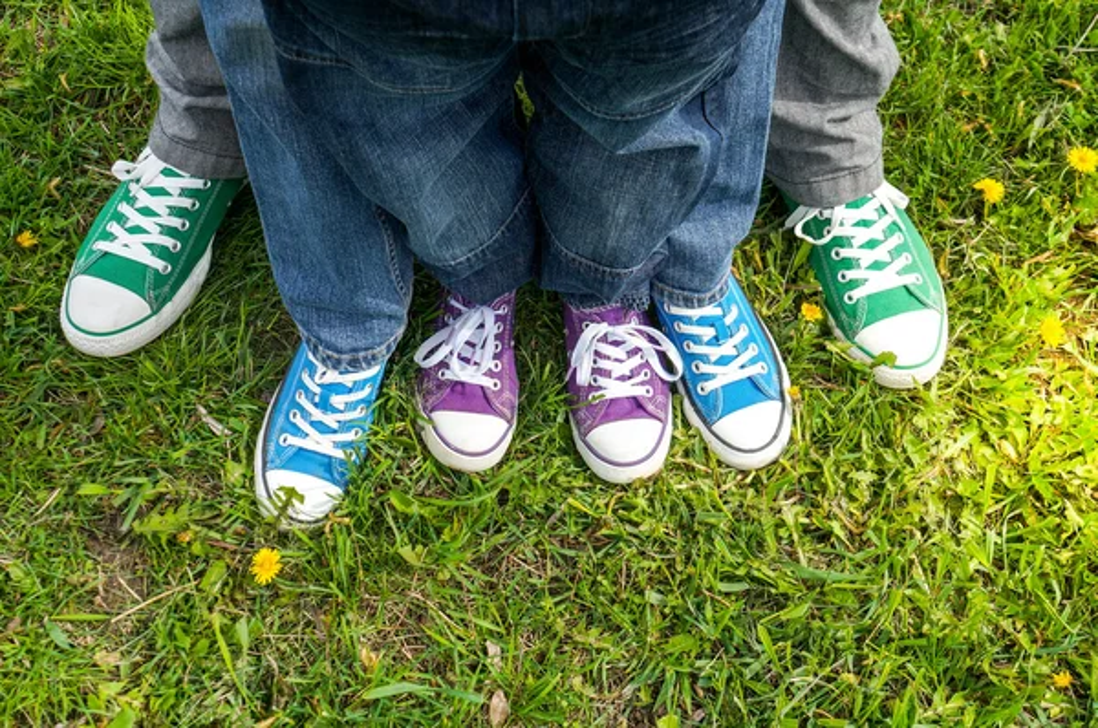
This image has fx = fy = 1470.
Does the purple sneaker at column 469, row 383 measure wider than 0.54 ft across? Yes or no?
no

Does the blue sneaker at column 731, row 379 measure wider than 0.2 ft across? Yes or no?
yes

Does the canvas shoe upper at column 143, row 256 measure wider than 0.9 ft across? Yes or no?
no

The canvas shoe upper at column 143, row 256 to the blue sneaker at column 731, row 379, how far? A rough figure will do.
2 ft

